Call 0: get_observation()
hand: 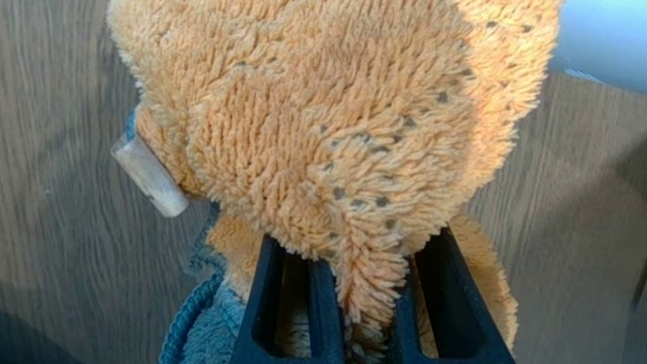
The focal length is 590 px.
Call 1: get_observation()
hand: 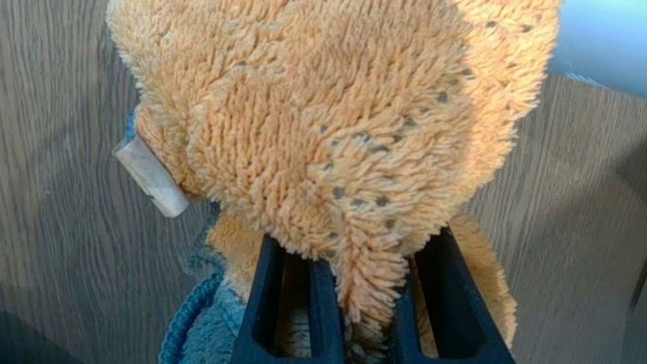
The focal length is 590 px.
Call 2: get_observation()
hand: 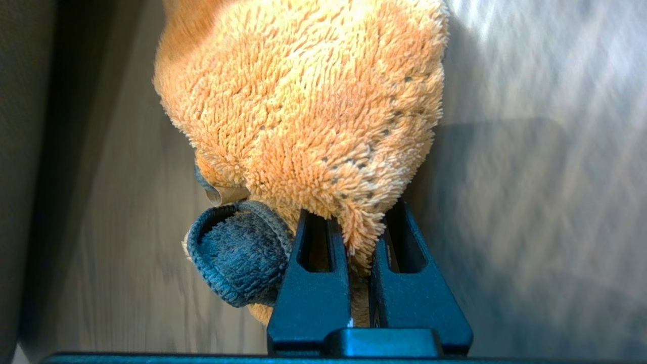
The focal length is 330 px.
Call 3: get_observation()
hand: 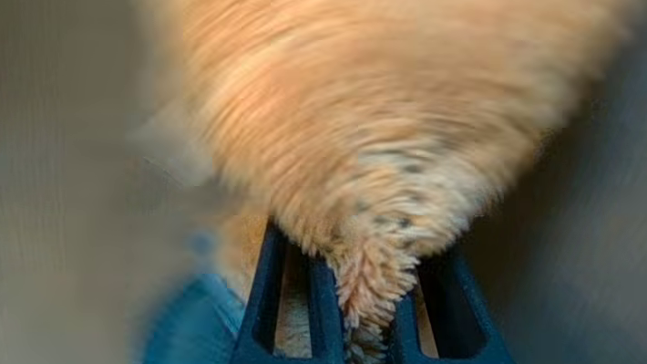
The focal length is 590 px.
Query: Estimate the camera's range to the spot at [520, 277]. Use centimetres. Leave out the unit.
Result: 14.2
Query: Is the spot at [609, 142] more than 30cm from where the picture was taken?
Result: No.
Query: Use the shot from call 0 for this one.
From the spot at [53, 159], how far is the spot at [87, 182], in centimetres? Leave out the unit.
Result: 2.9
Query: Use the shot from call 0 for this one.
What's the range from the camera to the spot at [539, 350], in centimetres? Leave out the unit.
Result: 45.5
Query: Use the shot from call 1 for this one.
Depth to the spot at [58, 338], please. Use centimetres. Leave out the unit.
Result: 47.9
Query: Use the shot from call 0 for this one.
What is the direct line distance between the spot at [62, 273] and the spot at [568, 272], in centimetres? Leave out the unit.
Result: 38.5
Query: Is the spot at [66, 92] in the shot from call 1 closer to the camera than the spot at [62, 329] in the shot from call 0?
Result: Yes.
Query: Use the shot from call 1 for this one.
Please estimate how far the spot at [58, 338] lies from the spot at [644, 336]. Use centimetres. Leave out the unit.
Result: 46.5
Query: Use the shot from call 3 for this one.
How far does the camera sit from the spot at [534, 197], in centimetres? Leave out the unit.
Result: 13.6
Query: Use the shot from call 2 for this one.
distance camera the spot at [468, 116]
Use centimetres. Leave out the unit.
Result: 13.2
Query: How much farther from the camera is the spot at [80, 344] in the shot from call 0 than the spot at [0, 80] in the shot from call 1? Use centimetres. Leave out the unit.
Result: 8.0
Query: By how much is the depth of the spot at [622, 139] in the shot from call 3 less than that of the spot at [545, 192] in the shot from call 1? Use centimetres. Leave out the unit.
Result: 28.2
